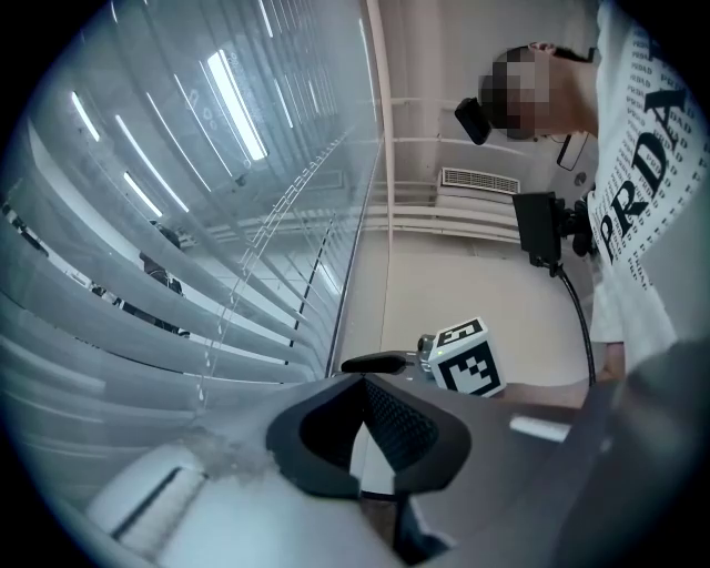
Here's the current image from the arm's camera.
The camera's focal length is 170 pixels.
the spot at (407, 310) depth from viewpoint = 5.4ft
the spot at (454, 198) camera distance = 4.9ft
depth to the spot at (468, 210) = 5.0ft
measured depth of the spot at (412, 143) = 4.6ft
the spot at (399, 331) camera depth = 5.1ft
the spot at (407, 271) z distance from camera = 6.1ft
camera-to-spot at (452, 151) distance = 4.5ft
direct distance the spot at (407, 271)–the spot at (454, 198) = 3.1ft
